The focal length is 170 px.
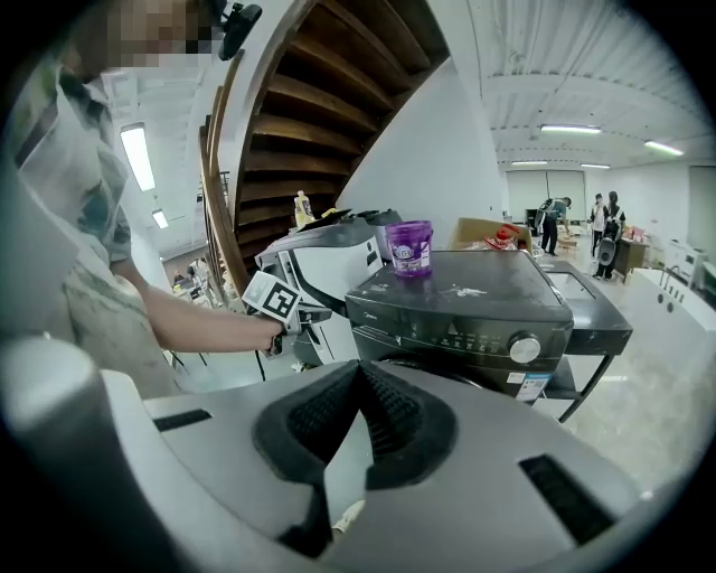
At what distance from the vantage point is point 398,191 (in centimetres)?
162.4

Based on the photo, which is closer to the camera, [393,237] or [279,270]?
[393,237]

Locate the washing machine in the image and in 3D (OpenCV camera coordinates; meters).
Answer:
(470, 297), at (0.278, 0.036, 0.376)

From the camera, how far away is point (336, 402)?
0.082 meters

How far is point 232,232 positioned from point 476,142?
2.425 meters

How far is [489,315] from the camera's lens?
0.972 feet

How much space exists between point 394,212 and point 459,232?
0.599 meters

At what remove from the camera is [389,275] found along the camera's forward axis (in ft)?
2.062

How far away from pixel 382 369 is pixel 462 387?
4.6cm

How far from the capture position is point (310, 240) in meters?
0.763

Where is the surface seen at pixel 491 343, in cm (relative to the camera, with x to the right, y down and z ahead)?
(28.8, 13.1, 30.0)

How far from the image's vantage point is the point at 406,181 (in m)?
1.541

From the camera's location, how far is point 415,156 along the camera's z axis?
1392 mm

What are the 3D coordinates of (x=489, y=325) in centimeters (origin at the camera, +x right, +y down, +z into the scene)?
(26.9, 8.8, 29.3)

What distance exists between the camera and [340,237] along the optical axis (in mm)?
763

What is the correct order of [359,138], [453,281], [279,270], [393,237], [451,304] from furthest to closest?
[359,138] > [279,270] > [393,237] > [453,281] > [451,304]

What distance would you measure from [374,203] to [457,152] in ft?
3.296

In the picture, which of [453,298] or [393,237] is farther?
[393,237]
